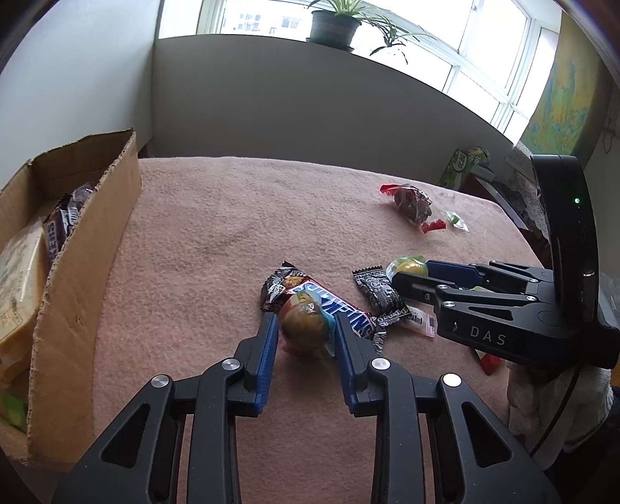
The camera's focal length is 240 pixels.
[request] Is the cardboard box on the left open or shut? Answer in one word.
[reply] Open
[request] Find the depth of the pink tablecloth located at <217, 232>.
[reply] ~178 mm
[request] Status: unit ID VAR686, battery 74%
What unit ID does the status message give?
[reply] The unit ID is VAR686.
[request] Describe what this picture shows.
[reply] A dark gripper with blue-lined jaws holds a small wrapped item over a pinkish cloth-covered surface scattered with wrapped snacks, with a cardboard box on the left, a second gripper on the right and windows behind.
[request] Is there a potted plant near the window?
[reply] Yes, there is.
[request] Guess how far the spot at <500, 324> is from the lens.
[reply] ~80 mm
